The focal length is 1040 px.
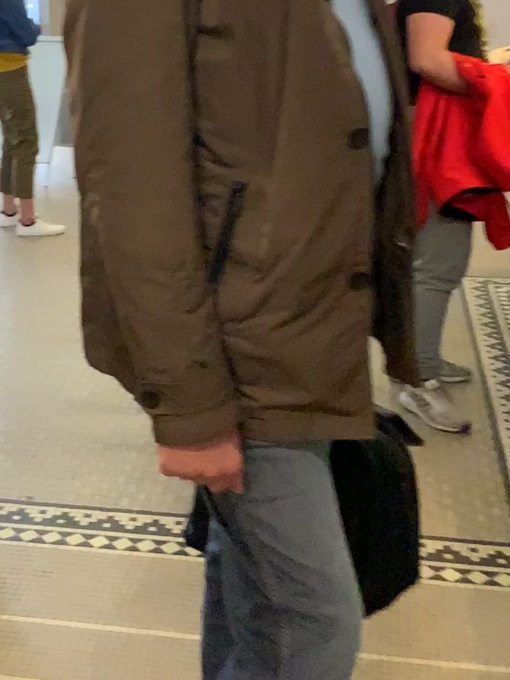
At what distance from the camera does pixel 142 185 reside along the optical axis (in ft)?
3.73

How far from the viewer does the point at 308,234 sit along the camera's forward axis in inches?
47.7

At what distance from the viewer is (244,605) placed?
4.59ft

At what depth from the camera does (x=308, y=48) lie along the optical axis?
3.86 feet

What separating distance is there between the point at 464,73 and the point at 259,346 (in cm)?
219

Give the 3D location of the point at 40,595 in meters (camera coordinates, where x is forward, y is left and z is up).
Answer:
(2.47, 0.50, -0.59)

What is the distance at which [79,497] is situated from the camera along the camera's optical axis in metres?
2.90

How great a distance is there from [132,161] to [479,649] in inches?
62.6

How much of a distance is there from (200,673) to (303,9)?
1.07m

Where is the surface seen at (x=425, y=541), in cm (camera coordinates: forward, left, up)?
(274, -43, -50)

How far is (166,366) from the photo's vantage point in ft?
3.91

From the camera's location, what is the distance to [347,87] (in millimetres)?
1194

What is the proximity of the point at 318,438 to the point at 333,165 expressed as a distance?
0.36 meters

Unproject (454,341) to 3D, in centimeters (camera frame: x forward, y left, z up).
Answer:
(404, -75, 0)

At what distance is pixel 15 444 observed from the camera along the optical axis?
3.21 meters

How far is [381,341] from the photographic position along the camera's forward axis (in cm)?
142

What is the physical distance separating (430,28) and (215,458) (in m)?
2.26
